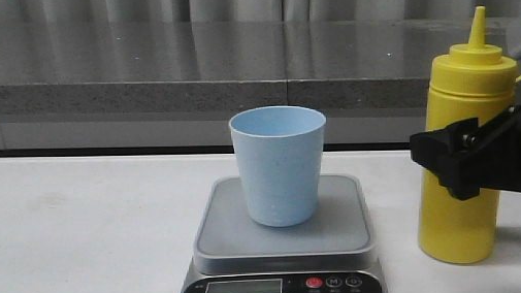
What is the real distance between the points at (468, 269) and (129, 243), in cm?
29.8
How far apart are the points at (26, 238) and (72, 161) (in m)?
0.198
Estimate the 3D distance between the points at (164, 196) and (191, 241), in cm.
11.0
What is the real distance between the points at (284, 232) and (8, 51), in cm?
117.8
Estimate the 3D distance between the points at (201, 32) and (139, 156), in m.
0.656
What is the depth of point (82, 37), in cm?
124.3
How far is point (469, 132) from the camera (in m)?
0.329
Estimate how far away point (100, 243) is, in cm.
46.3
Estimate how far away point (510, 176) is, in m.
0.335
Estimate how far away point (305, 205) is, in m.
0.404
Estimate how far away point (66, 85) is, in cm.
62.5
